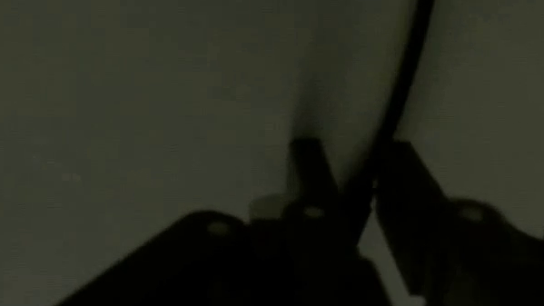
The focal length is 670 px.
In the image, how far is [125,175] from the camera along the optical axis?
16.8 centimetres

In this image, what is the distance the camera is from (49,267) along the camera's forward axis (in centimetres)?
17.4

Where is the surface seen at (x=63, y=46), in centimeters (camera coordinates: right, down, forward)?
(-4.9, -2.5, 15.3)

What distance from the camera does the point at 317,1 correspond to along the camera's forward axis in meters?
0.16

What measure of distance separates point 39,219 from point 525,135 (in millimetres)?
132

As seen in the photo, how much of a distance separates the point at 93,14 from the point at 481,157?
111 millimetres

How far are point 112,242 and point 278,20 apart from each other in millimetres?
72

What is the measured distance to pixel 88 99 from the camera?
15.9cm

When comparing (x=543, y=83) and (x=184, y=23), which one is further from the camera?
(x=543, y=83)

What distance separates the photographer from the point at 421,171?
152 millimetres

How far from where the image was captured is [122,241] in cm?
17.5

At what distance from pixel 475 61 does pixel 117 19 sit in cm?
9.2

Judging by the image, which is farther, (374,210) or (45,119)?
(374,210)

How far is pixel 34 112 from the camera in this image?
0.16 metres

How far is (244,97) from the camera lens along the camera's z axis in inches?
6.57

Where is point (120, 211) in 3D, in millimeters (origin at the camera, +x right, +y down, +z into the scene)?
(-39, 15, 172)

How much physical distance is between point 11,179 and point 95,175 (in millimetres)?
20

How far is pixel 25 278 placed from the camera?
0.569ft

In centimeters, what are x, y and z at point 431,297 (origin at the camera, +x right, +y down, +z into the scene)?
(3.2, 2.9, 13.7)

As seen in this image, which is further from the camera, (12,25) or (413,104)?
(413,104)

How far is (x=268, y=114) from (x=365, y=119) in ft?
0.09
